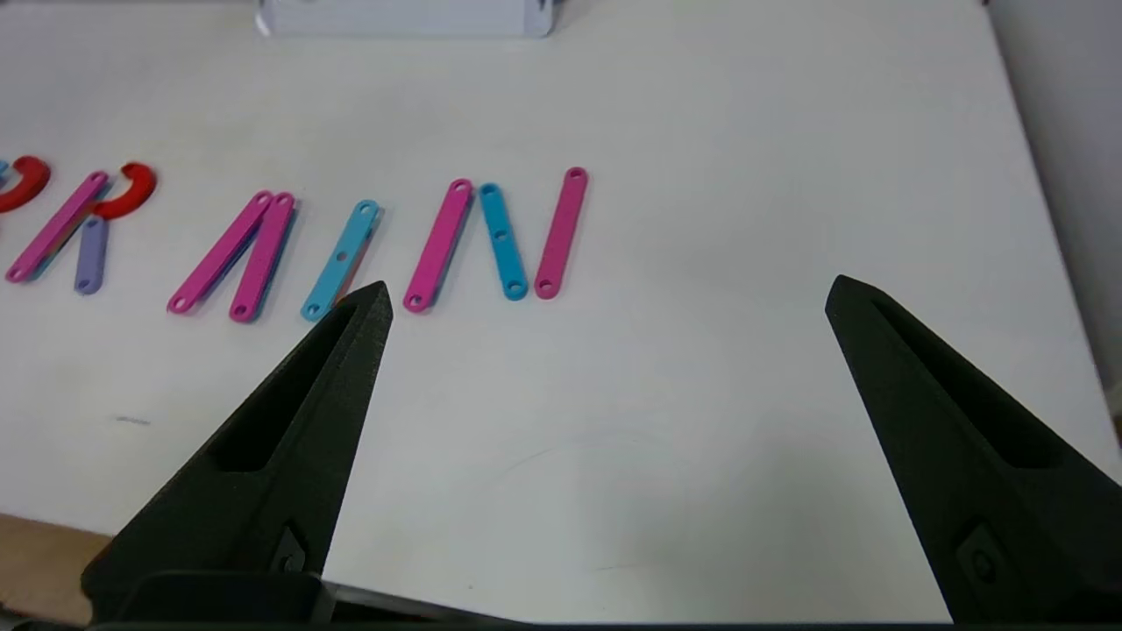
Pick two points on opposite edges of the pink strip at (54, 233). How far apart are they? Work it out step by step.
Actual size ≈ 12.4 cm
Edges: (13, 282), (105, 174)
Size in pixels = √((105 − 13)² + (282 − 174)²) = 142 px
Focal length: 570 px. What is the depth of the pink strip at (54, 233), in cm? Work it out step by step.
Distance = focal length × actual size ÷ size in pixels = 570 × 12.4 ÷ 142 = 49.8 cm
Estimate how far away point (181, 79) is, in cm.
61.2
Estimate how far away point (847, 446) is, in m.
0.333
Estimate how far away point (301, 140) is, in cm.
53.4
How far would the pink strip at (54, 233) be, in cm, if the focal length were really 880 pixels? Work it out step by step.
Distance = focal length × actual size ÷ size in pixels = 880 × 12.4 ÷ 142 = 76.8 cm
